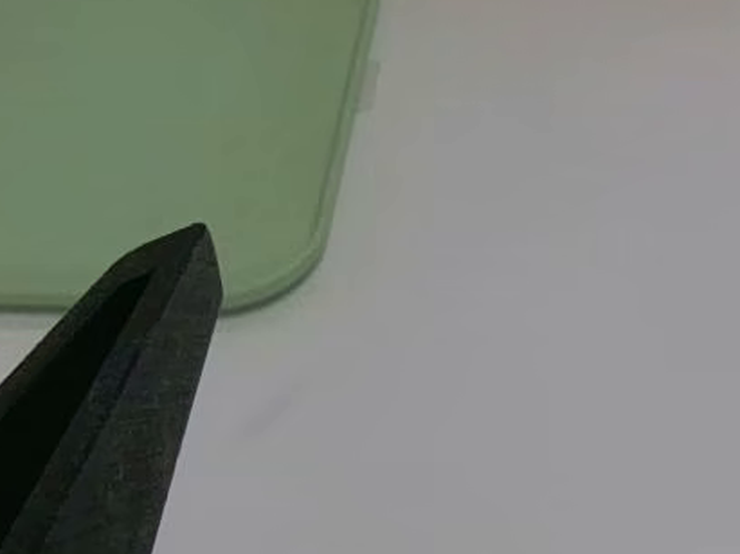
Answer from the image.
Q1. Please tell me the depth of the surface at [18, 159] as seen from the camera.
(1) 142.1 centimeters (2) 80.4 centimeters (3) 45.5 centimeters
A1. (3)

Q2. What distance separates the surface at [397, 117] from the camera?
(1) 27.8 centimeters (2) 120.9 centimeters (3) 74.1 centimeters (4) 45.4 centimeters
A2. (4)

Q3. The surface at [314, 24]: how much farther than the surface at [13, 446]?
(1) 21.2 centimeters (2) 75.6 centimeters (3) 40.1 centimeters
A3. (3)

